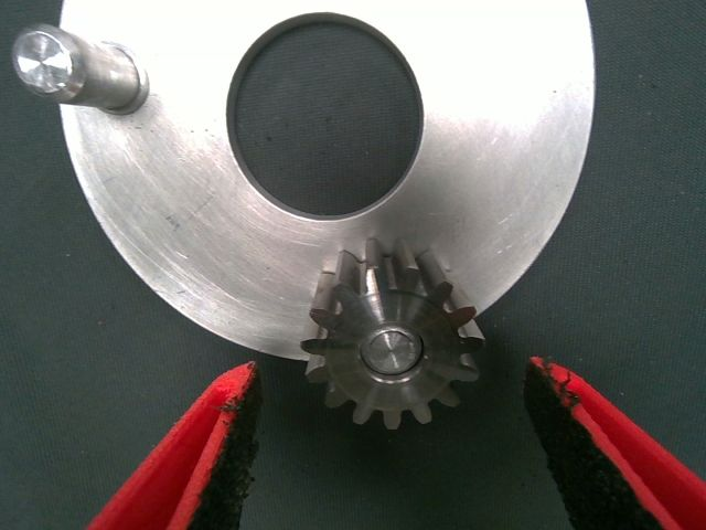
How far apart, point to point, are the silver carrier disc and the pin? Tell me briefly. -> Straight line: 5.7 centimeters.
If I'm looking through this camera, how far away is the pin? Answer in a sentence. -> The depth is 9.8 centimeters.
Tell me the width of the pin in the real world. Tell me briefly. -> 1.4 centimeters
